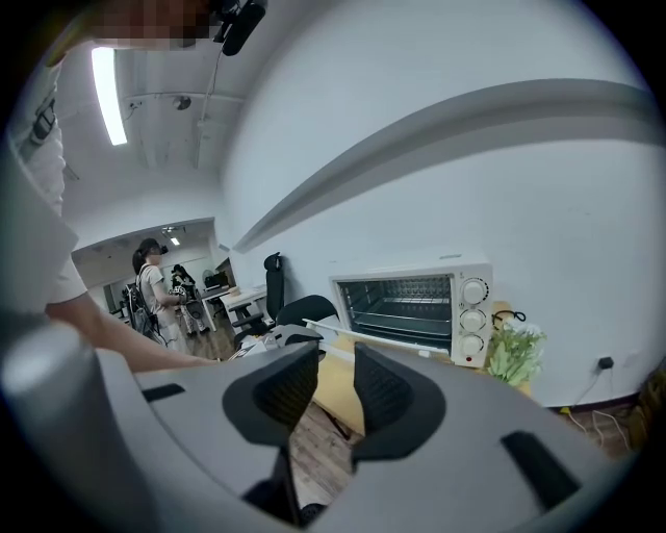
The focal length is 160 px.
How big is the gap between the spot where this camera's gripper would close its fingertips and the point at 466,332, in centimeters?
34.0

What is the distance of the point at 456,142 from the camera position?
1.436 feet

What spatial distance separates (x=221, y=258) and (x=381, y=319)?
462.3cm

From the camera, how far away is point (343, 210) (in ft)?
2.968

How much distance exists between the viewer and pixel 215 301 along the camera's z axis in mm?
3482

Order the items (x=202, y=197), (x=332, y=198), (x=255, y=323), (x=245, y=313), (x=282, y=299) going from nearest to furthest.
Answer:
(x=332, y=198)
(x=255, y=323)
(x=282, y=299)
(x=245, y=313)
(x=202, y=197)

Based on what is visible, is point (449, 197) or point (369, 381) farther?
point (449, 197)

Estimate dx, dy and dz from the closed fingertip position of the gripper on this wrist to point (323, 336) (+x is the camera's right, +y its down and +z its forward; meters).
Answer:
(-0.021, 0.101, 0.220)

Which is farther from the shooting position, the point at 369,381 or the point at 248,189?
the point at 248,189

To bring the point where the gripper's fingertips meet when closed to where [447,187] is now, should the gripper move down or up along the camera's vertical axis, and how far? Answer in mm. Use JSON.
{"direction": "up", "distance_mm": 375}

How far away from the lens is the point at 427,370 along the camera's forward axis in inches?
2.58

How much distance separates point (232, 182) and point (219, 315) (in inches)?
137.14

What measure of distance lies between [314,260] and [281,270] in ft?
1.381

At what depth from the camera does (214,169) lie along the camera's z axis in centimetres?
235.6

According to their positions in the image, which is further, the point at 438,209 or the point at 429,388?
the point at 438,209

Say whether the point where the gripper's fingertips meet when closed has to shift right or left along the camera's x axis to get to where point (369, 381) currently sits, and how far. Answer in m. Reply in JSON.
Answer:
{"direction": "right", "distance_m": 0.029}

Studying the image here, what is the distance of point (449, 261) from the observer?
0.288 metres

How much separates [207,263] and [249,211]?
459.1 centimetres

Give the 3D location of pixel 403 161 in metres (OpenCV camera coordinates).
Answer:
(0.309, -0.480, 0.610)

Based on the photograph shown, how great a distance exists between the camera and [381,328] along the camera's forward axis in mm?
508

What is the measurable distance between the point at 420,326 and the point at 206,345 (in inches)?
135.57

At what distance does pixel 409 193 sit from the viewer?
63.7 centimetres

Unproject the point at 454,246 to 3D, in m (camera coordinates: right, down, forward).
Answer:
(0.500, -0.085, 0.569)

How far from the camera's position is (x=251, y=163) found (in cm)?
132.1

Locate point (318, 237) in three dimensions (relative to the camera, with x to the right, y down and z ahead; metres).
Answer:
(-0.121, -0.204, 1.109)

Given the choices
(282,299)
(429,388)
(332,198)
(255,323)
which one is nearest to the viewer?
(429,388)

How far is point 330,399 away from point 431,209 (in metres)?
0.771
